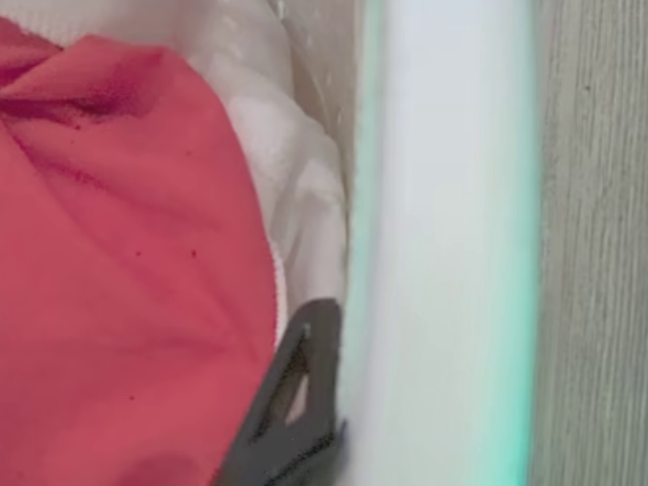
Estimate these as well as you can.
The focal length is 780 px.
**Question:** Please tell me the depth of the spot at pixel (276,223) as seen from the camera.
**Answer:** Somewhere near 159 millimetres.

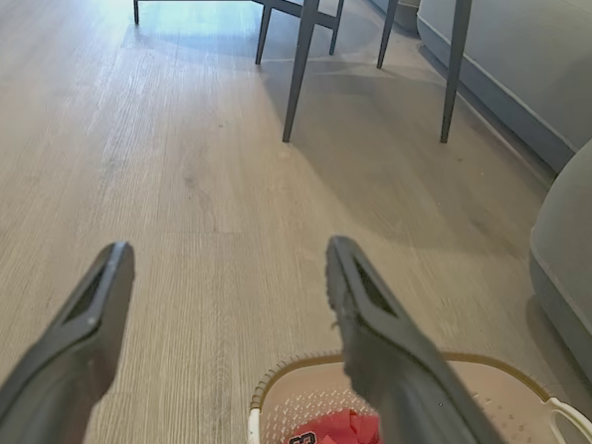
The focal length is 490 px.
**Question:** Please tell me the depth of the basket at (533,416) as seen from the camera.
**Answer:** Somewhere near 505 millimetres.

